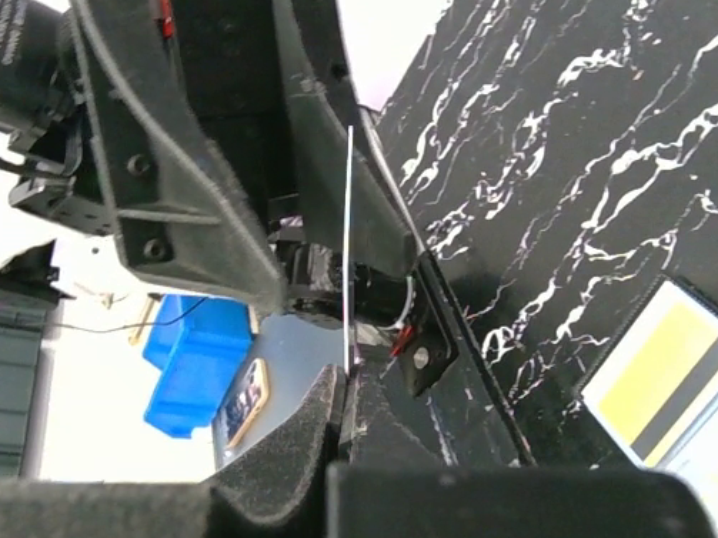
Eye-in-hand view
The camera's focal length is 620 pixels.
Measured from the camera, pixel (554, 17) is 20.8 in away.
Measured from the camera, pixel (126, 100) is 7.7 in away.
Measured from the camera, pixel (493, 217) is 21.1 in away.
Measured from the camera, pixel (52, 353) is 91.3 in away.
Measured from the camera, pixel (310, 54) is 8.8 in away.
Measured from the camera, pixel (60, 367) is 87.6 in away.
